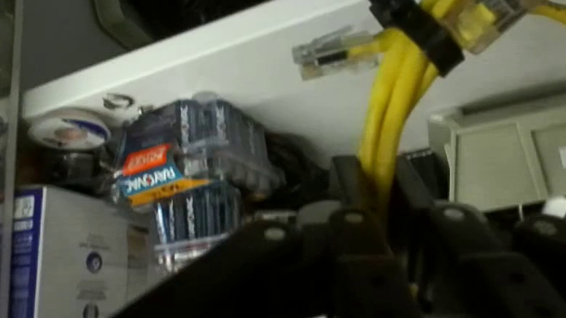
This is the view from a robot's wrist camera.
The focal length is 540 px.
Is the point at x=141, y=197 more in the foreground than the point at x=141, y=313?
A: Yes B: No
B
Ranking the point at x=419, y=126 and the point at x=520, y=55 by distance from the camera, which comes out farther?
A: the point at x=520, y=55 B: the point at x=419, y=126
B
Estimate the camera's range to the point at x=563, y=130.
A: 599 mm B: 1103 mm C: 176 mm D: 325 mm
D
